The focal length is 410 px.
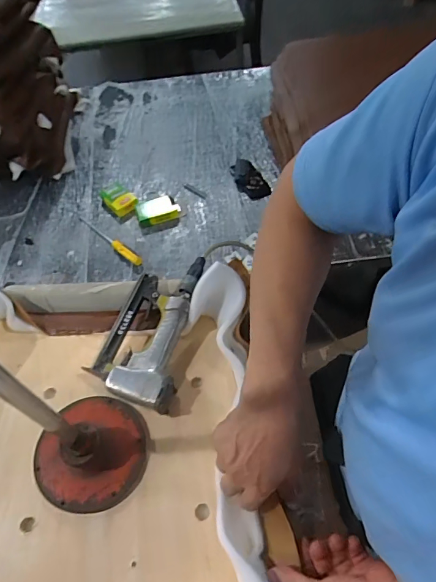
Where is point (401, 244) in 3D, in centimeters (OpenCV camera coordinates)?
(13.9, -3.5, 30.7)

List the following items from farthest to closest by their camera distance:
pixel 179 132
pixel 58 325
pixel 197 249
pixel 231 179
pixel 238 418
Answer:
pixel 179 132 → pixel 231 179 → pixel 197 249 → pixel 58 325 → pixel 238 418

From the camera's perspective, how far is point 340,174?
34.6cm

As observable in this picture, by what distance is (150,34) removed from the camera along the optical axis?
2.198 m

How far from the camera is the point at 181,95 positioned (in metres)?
1.584

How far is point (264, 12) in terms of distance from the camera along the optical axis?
2244mm

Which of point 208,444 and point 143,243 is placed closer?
point 208,444

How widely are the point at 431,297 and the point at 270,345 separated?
205mm

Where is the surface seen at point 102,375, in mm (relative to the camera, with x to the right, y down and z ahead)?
(-167, 123, 586)

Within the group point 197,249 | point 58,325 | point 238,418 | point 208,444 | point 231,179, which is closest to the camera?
point 238,418

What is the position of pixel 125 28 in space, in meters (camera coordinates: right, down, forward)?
(-0.495, -1.399, 2.160)

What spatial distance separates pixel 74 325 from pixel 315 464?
43.5cm

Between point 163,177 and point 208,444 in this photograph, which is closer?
point 208,444

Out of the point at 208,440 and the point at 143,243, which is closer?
the point at 208,440

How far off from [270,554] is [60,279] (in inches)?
36.74

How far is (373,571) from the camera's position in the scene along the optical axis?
401 mm

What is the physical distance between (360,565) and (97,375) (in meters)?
0.404

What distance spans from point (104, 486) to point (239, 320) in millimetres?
284

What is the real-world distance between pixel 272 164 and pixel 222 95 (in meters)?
0.410

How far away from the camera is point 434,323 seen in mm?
253

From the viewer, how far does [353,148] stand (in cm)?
32.6

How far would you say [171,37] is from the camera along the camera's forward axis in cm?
226.4

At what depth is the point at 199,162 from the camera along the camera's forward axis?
138.7 centimetres
